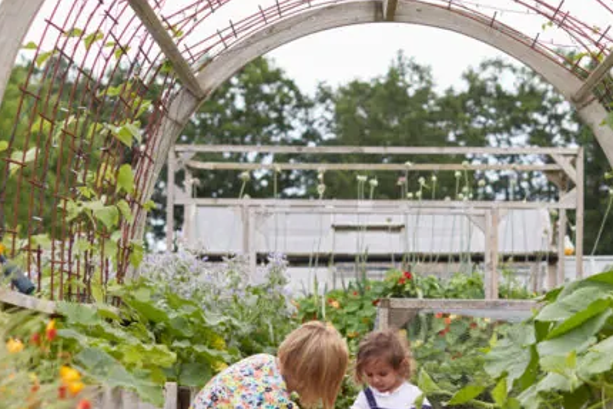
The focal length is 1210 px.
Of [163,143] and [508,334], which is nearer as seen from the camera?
[508,334]

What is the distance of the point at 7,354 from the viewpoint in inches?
82.3

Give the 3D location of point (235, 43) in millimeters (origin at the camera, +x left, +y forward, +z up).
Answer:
(374, 6529, 865)

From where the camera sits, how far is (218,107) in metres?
36.2

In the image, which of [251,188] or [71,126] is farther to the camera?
[251,188]

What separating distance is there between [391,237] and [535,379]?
10053mm

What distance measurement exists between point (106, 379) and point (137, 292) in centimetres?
132

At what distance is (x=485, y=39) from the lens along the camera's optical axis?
21.4 ft

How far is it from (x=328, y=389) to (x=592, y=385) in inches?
36.6

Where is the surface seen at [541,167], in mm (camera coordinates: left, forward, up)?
(-1930, 9806, 306)

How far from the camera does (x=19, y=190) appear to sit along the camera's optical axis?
4630mm

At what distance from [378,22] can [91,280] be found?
2266 mm

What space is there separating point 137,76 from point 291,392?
7.17 feet

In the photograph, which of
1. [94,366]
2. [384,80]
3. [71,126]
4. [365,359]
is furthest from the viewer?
[384,80]

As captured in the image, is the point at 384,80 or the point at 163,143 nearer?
the point at 163,143

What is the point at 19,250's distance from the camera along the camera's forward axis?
4.52 metres

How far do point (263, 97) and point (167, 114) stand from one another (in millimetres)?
30477

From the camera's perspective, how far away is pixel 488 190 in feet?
107

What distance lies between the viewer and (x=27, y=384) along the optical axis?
2097 mm

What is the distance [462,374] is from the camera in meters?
6.12

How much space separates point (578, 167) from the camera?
10.0m

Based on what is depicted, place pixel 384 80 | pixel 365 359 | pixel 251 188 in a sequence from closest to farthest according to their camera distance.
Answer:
pixel 365 359 → pixel 251 188 → pixel 384 80

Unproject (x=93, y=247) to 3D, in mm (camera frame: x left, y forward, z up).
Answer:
(845, 4933, -170)
